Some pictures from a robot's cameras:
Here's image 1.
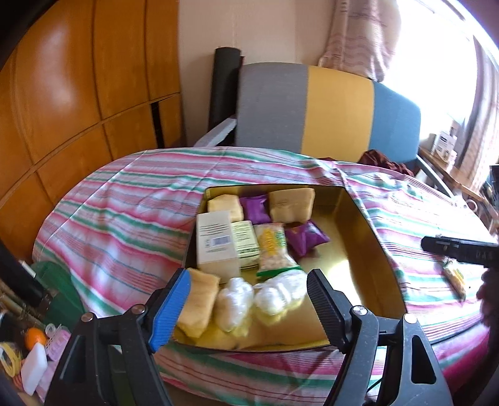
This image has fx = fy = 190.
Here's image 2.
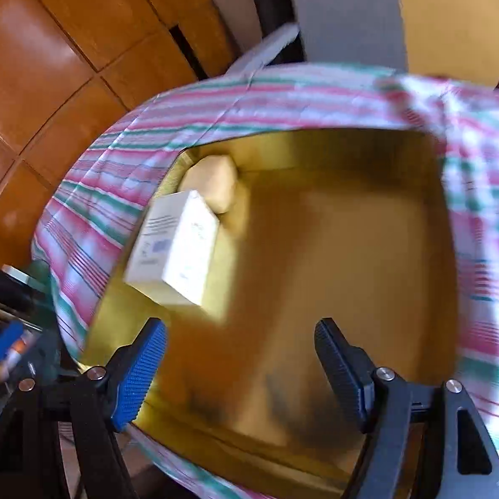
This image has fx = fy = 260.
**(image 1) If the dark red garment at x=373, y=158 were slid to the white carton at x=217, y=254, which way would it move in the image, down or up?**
down

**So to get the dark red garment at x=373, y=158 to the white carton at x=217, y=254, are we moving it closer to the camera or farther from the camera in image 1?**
closer

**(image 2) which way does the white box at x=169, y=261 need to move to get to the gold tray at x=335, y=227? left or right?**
right

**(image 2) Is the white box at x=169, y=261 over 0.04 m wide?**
yes

